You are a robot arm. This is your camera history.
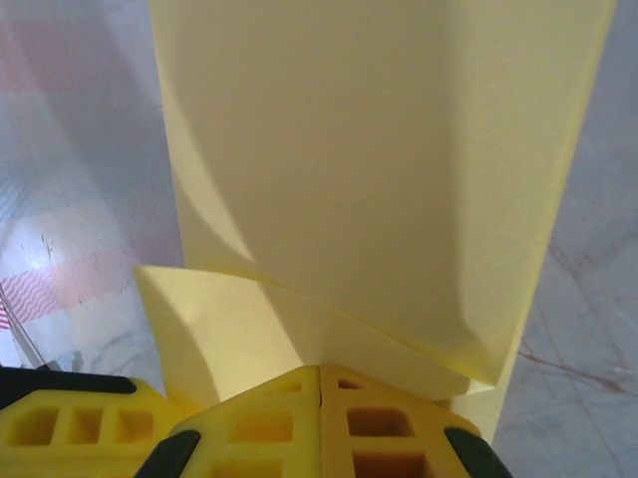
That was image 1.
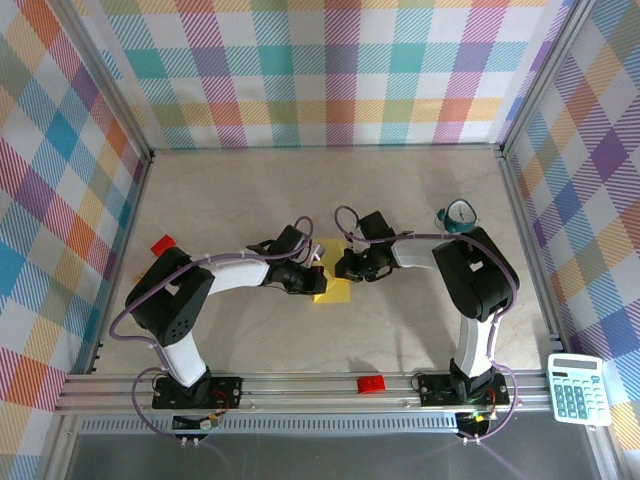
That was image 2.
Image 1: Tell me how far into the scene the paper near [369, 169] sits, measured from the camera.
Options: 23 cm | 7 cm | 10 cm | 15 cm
7 cm
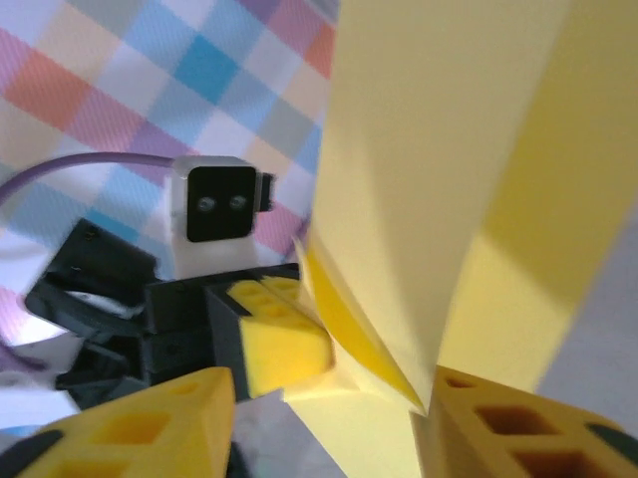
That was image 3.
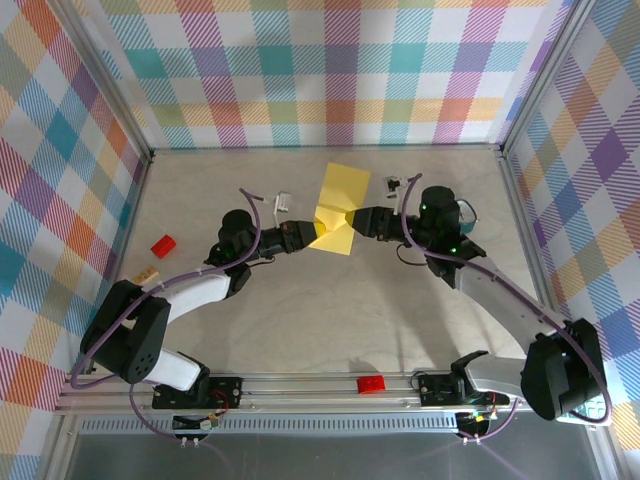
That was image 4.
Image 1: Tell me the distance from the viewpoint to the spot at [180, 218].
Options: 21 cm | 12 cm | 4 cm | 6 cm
12 cm
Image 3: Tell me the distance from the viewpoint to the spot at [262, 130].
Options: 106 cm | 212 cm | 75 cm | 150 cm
75 cm
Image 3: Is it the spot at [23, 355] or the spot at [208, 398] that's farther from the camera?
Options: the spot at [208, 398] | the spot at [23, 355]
the spot at [23, 355]
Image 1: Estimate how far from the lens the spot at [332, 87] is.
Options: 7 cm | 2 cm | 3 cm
7 cm
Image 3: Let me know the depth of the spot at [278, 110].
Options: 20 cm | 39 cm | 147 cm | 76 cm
76 cm
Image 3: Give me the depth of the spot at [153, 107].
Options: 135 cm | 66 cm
66 cm
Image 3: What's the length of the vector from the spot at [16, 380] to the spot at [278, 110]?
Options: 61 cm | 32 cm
61 cm
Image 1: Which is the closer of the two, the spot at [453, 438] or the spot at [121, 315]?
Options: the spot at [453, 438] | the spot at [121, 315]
the spot at [453, 438]
